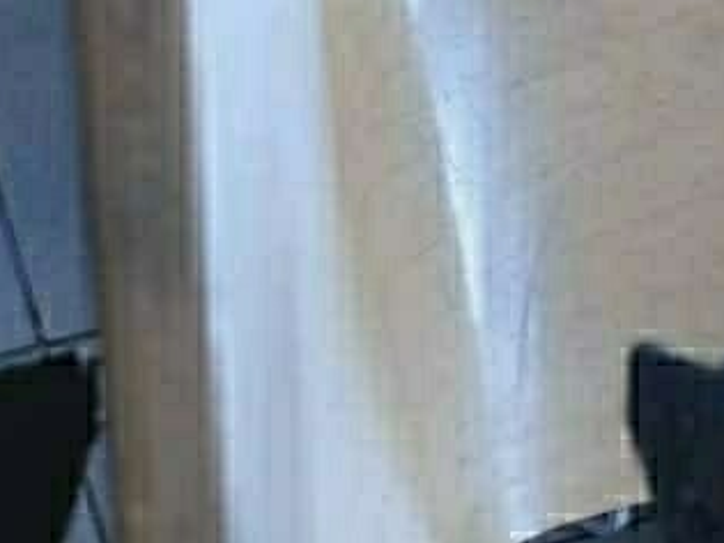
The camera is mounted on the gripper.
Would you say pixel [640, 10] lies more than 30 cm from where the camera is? yes
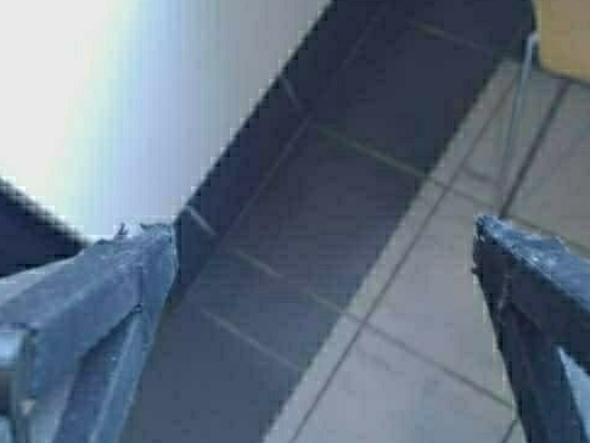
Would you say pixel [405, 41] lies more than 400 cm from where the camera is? no
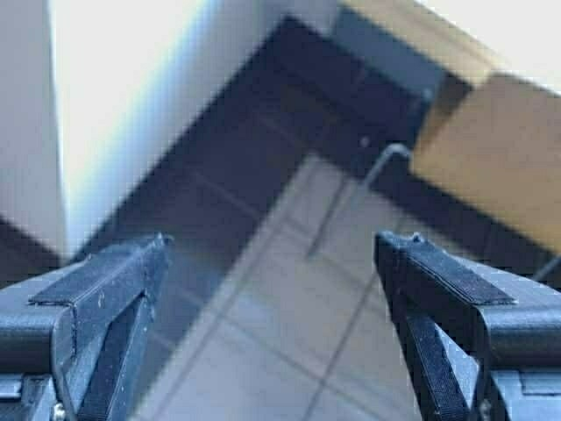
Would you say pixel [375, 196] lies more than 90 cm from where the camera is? yes
